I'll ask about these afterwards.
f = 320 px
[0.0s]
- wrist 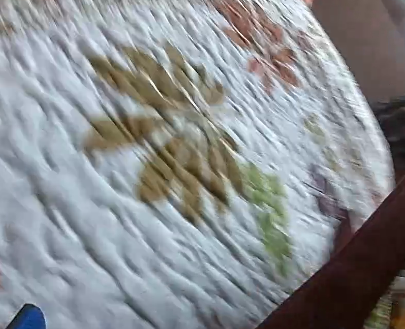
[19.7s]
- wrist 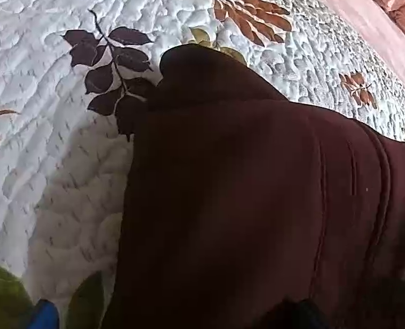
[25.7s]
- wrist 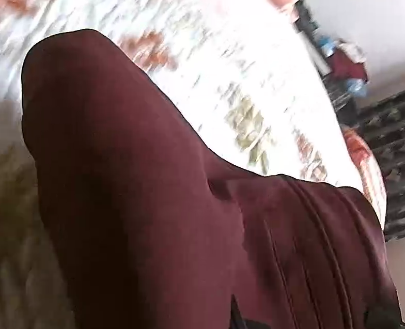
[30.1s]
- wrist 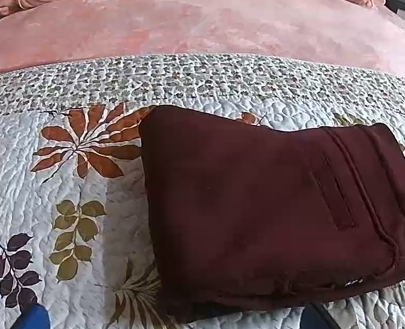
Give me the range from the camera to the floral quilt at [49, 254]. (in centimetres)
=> 27.6 centimetres
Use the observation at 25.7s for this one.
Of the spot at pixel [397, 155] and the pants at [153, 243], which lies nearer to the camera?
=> the pants at [153, 243]
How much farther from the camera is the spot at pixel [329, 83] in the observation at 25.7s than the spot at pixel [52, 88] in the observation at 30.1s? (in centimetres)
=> 172.7 centimetres
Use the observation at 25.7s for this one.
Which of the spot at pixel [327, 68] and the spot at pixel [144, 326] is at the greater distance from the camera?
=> the spot at pixel [327, 68]
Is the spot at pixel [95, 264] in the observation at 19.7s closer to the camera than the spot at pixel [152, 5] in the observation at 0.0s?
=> yes
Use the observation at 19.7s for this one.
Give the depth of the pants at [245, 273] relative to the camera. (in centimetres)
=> 10.3 centimetres
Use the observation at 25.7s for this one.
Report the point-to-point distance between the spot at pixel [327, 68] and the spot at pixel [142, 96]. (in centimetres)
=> 223.2 centimetres
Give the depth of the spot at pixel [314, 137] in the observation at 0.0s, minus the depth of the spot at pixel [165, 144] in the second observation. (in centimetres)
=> 28.4 centimetres
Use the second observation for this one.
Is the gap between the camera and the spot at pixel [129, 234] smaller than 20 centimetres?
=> yes
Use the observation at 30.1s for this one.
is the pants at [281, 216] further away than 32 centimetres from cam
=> no
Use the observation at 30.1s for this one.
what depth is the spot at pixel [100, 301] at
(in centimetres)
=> 24.8 centimetres
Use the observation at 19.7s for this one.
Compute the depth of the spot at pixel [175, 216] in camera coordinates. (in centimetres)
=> 10.9 centimetres
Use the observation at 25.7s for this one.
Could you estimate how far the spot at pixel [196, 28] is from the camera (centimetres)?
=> 43.5 centimetres
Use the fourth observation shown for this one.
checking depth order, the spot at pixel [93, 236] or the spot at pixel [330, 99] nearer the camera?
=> the spot at pixel [93, 236]
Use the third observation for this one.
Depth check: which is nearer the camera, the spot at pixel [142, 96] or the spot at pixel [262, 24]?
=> the spot at pixel [142, 96]
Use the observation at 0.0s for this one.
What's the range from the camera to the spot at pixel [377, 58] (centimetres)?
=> 215.9 centimetres
